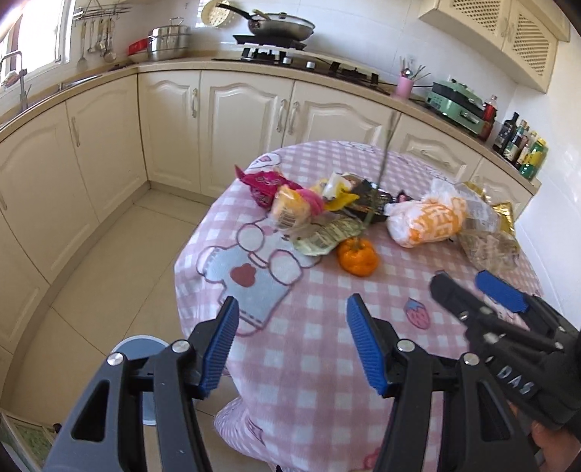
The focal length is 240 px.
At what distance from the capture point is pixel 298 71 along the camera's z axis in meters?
0.711

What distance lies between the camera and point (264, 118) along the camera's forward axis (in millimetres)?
877

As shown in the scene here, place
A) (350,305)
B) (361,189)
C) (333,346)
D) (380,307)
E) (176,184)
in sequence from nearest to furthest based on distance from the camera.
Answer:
(350,305) < (333,346) < (380,307) < (361,189) < (176,184)

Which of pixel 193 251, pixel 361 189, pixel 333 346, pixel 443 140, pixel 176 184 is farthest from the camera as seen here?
pixel 176 184

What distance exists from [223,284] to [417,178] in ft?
1.290

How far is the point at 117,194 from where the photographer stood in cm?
102.7

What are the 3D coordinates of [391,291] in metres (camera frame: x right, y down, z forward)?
(0.092, 0.050, 0.195)

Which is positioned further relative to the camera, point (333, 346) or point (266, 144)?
point (266, 144)

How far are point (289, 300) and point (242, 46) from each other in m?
1.140

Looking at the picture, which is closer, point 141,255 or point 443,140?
point 443,140

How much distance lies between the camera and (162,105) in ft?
2.969

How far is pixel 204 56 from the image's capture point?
3.783 feet

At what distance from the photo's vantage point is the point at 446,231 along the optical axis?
226 mm

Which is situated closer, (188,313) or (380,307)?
(380,307)

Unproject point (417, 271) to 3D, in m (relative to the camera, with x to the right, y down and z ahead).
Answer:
(0.132, 0.036, 0.219)

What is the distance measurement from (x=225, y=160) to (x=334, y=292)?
1.027 m

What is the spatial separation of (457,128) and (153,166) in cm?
158.4

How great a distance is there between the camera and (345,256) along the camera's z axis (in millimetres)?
202

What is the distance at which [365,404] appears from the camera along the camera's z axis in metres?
0.121

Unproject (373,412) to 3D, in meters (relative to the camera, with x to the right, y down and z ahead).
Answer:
(0.055, 0.118, 0.117)

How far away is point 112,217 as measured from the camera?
1031 millimetres

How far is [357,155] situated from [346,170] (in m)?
0.076

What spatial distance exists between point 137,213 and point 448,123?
163.9 centimetres
